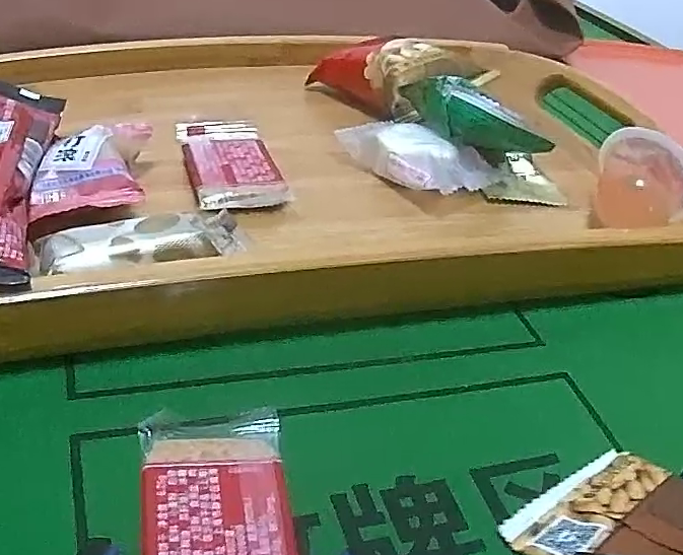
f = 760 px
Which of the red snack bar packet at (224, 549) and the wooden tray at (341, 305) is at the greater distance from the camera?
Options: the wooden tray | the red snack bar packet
the wooden tray
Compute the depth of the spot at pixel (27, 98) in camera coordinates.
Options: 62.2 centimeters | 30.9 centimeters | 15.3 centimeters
30.9 centimeters
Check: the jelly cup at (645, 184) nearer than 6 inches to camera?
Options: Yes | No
No
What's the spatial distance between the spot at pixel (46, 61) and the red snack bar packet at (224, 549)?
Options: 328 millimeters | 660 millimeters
328 millimeters
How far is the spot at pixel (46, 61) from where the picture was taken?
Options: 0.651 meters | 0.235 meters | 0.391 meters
0.391 meters
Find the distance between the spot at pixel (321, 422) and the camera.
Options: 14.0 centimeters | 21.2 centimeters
21.2 centimeters
